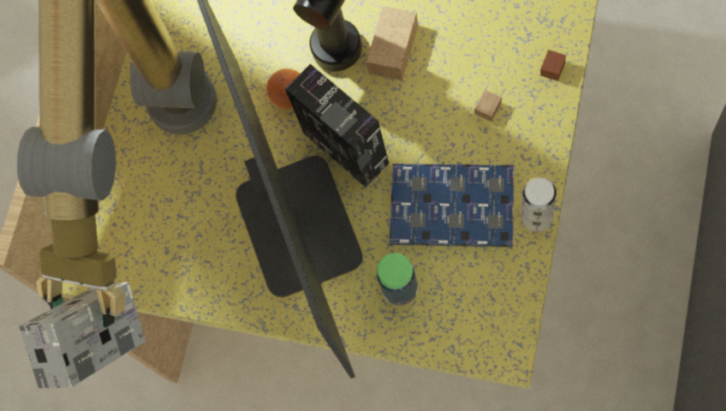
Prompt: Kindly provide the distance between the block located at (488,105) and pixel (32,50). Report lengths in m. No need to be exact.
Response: 1.6

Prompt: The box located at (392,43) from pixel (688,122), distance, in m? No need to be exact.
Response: 1.1

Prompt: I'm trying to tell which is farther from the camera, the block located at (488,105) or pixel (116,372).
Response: pixel (116,372)

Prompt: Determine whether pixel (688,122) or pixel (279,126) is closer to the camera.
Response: pixel (279,126)

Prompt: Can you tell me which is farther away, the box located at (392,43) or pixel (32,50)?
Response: pixel (32,50)

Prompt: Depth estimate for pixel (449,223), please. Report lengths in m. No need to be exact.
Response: 2.0

